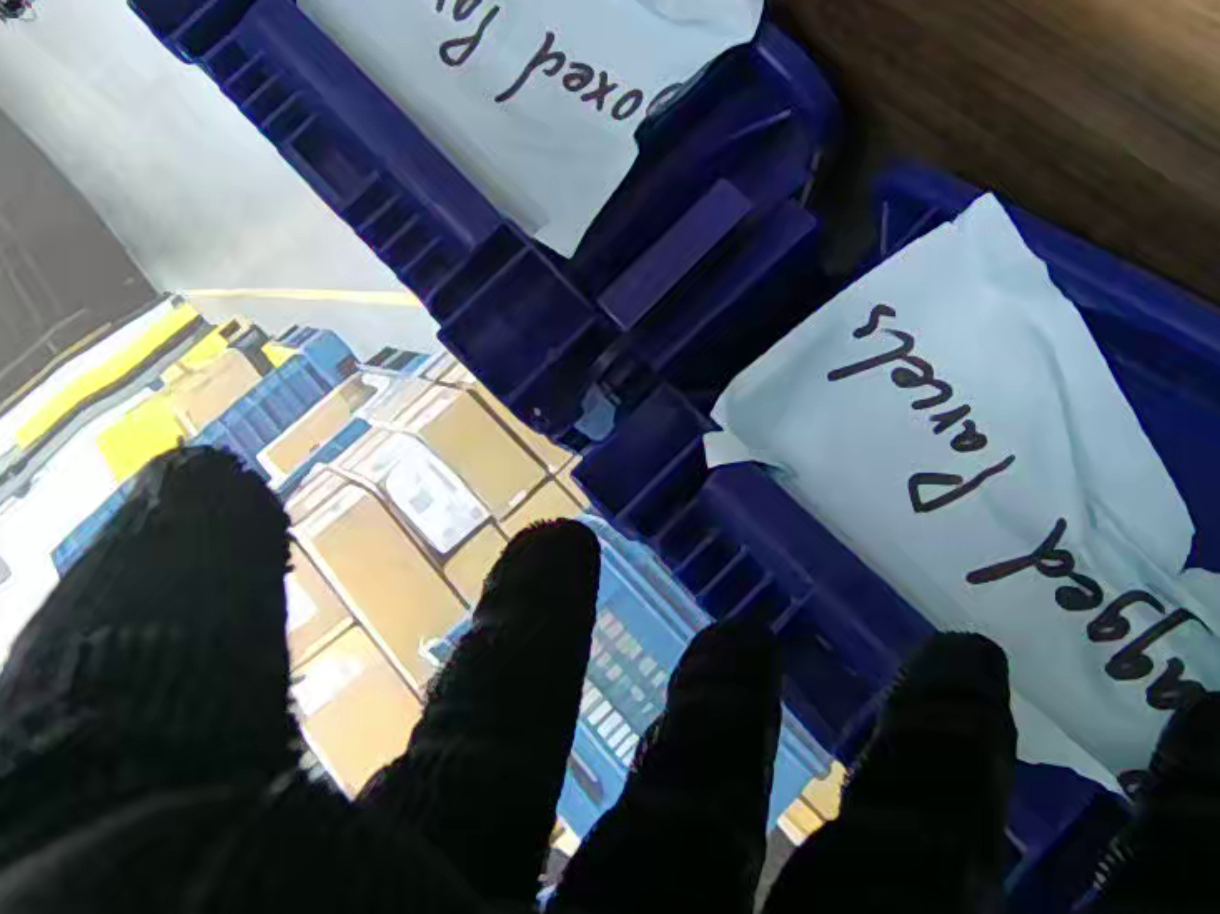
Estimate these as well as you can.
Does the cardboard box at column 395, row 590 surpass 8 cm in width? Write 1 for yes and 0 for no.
0
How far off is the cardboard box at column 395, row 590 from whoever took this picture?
545 mm
